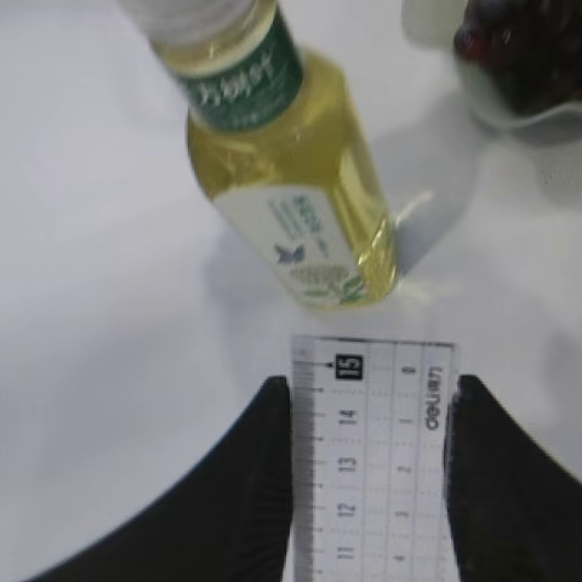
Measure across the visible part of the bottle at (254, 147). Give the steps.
Physical size ≈ 6.3 cm
Opposite edges: (194, 174), (352, 106)
Apparent size = sqrt((352 - 194)^2 + (174 - 106)^2) = 172 px
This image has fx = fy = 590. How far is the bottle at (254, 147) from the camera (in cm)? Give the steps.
Depth = focal length * physical size / apparent size = 590 * 6.3 / 172 = 21.6 cm
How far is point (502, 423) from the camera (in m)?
0.096
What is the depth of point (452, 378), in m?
0.108
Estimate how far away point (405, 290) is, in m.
0.325
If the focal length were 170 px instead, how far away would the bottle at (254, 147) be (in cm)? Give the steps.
Depth = focal length * physical size / apparent size = 170 * 6.3 / 172 = 6.2 cm
